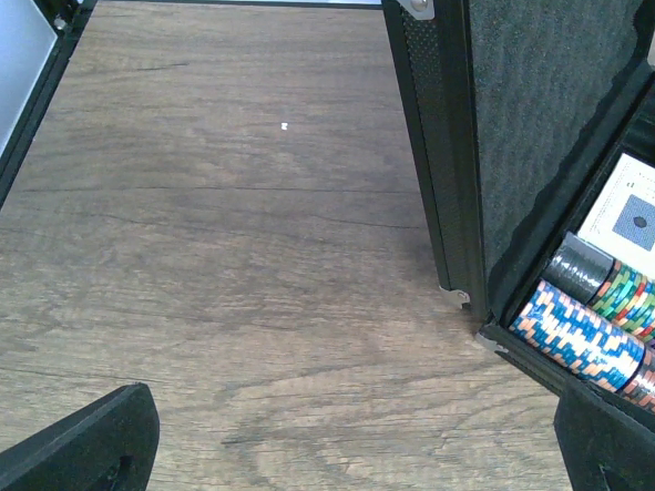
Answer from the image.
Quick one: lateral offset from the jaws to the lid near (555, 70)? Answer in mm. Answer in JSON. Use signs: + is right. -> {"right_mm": 115}
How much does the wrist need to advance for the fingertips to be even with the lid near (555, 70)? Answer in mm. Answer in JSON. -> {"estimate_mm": 196}
